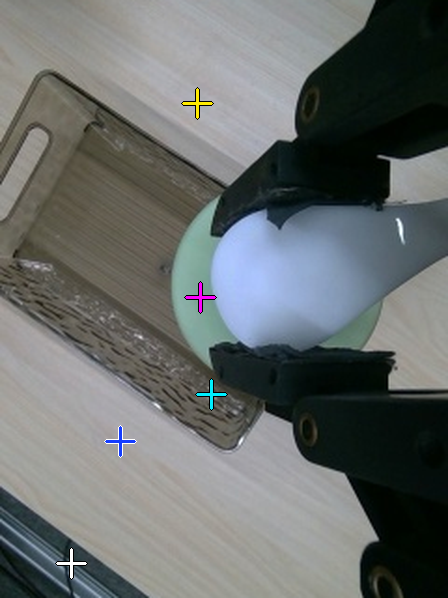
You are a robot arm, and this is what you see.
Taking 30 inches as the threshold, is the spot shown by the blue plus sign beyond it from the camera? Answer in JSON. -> {"answer": false}
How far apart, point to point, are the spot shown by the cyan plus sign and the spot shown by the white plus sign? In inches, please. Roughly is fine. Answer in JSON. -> {"answer_in": 40}
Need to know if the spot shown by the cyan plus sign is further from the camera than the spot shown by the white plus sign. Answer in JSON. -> {"answer": false}
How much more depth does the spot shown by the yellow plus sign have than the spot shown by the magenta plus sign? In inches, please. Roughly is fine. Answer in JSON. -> {"answer_in": 8}
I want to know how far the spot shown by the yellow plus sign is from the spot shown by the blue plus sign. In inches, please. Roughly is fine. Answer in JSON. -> {"answer_in": 12}
